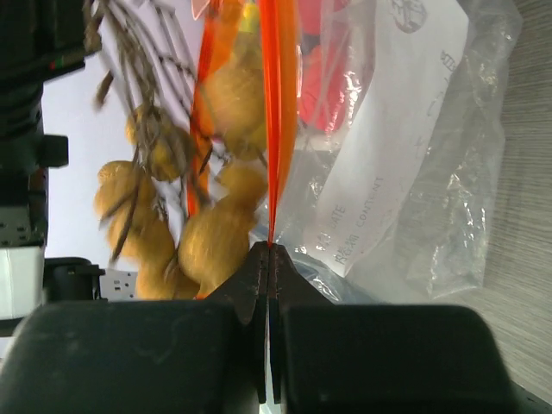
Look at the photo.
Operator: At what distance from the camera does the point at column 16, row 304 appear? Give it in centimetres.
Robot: 40
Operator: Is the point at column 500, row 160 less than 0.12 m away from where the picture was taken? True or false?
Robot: False.
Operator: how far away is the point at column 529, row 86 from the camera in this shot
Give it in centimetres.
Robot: 23
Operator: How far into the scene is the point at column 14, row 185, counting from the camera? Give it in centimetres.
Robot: 24
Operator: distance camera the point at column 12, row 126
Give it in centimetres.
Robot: 20
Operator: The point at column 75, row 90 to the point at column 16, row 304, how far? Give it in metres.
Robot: 0.53
